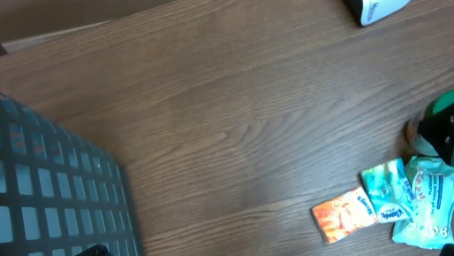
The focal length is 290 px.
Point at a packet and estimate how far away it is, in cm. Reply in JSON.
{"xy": [384, 178], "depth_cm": 37.7}
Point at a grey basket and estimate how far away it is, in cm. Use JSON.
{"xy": [56, 203], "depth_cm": 25.4}
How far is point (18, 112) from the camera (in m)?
0.24
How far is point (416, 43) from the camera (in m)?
0.44
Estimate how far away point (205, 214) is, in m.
0.42
